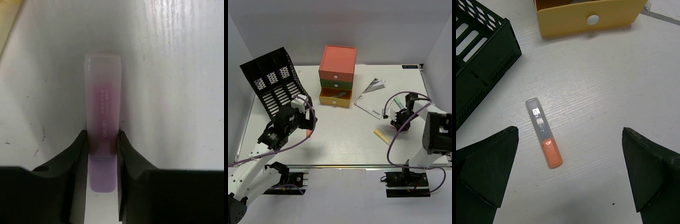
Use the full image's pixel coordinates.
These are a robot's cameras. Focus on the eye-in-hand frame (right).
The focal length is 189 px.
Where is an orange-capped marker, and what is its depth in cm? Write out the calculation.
Location: (544, 132)
Edges: (531, 98), (557, 167)
Apparent size = √((557 − 531)² + (167 − 98)²) = 74 px
Physical size ≈ 12.0 cm
Distance from the camera = focal length × physical size ÷ apparent size = 189 × 12.0 ÷ 74 = 30.6 cm
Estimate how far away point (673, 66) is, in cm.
36.4
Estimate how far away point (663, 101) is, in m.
0.348
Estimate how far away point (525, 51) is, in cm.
34.4
